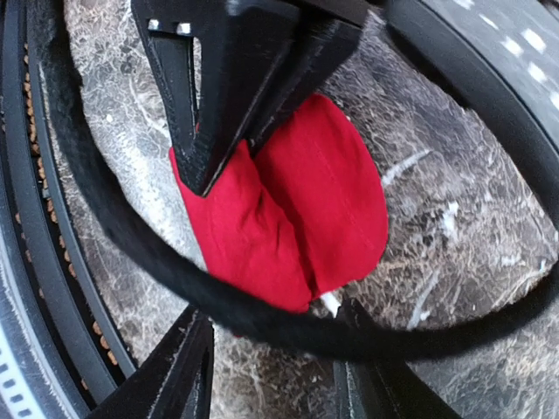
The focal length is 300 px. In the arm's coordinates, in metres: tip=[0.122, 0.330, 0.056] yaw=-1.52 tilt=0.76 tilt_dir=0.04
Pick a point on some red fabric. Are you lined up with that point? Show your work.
Red fabric: pixel (290, 226)
Going straight down, the gripper lands at: (274, 304)
Gap right in the image ≈ 0.006 m
Gap up in the image ≈ 0.029 m
Image right, in the arm's axes = (cos(yaw), sin(yaw)) = (cos(-1.52), sin(-1.52)) = (0.051, -0.999)
Image up, in the arm's axes = (-sin(yaw), cos(yaw)) = (0.999, 0.051)
Move = gap right × image right + gap up × image up = 0.006 × (0.051, -0.999) + 0.029 × (0.999, 0.051) = (0.029, -0.005) m
Goal = tip + move = (0.122, 0.330) + (0.029, -0.005) = (0.151, 0.325) m
Distance to move = √(0.029² + (-0.005)²) = 0.029 m
Lined up (within 0.02 m)? 0.029 ≥ 0.02, so no
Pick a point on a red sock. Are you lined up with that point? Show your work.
Red sock: pixel (315, 166)
Going straight down, the gripper lands at: (274, 304)
Gap right in the image ≈ 0.018 m
Gap up in the image ≈ 0.054 m
Image right, in the arm's axes = (cos(yaw), sin(yaw)) = (cos(-1.52), sin(-1.52)) = (0.051, -0.999)
Image up, in the arm's axes = (-sin(yaw), cos(yaw)) = (0.999, 0.051)
Move = gap right × image right + gap up × image up = 0.018 × (0.051, -0.999) + 0.054 × (0.999, 0.051) = (0.055, -0.015) m
Goal = tip + move = (0.122, 0.330) + (0.055, -0.015) = (0.177, 0.315) m
Distance to move = √(0.055² + (-0.015)²) = 0.057 m
Lined up (within 0.02 m)? 0.057 ≥ 0.02, so no
